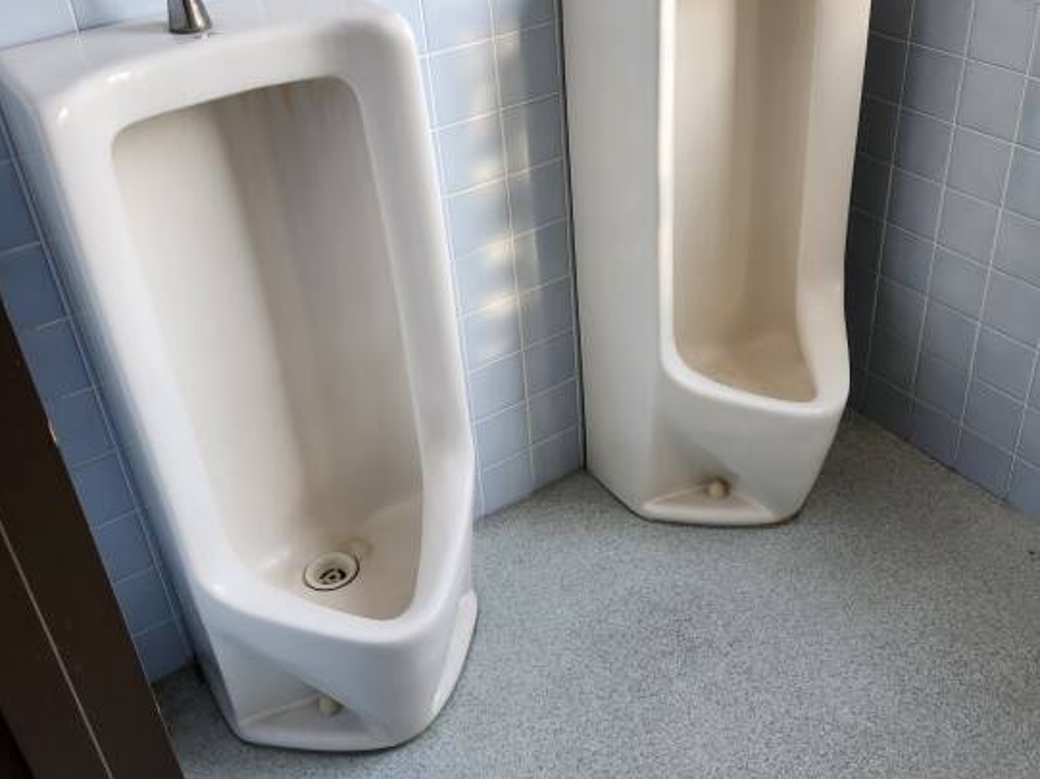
Work out how far the urinal pedestal seen at (716,197) is from the urinal bowl interior seen at (283,331). Approximately 0.63 meters.
dist the urinal base seen at (348,722) to the point at (710,514)? Approximately 0.56 meters.
Straight-line distance, the point at (958,508) to the point at (964,745)? Approximately 0.41 meters.
How far does the point at (964,745) lie from the point of view of this shot? Approximately 1.63 meters.
Where along the depth axis is the urinal base seen at (348,722), counting from the camera? Approximately 1.67 meters.
How much farther from the viewer is the point at (710,514) than the urinal bowl interior seen at (283,331)? Approximately 0.30 meters.
